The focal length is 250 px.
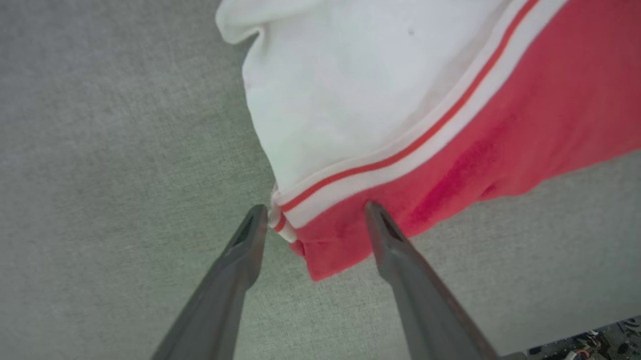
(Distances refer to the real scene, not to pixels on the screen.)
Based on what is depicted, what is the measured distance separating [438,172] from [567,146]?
67 millimetres

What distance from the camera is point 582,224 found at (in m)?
0.129

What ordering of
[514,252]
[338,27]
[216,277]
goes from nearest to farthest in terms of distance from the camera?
1. [216,277]
2. [338,27]
3. [514,252]

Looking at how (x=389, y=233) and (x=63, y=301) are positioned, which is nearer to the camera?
(x=389, y=233)

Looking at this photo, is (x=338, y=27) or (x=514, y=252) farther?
(x=514, y=252)

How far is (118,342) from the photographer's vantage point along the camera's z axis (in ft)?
0.450

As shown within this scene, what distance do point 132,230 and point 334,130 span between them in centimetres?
11.4

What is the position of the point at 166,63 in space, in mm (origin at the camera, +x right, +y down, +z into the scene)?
(-70, -50, 112)

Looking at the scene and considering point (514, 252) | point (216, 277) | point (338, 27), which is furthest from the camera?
point (514, 252)

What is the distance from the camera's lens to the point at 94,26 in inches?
4.38

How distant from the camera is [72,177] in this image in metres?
0.120

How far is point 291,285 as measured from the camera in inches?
5.16

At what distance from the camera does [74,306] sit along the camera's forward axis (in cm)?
13.3

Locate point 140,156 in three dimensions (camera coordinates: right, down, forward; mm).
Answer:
(-86, -7, 118)

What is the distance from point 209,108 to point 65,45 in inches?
3.12

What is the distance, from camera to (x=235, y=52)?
0.111 m

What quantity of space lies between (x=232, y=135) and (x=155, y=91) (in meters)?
0.041

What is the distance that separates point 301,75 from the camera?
0.105 m

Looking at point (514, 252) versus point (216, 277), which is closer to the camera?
point (216, 277)

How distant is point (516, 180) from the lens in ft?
0.380

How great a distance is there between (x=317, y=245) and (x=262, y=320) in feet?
0.195

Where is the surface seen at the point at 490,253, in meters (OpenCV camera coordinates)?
(0.096, 0.046, 0.131)

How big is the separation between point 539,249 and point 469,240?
0.045m
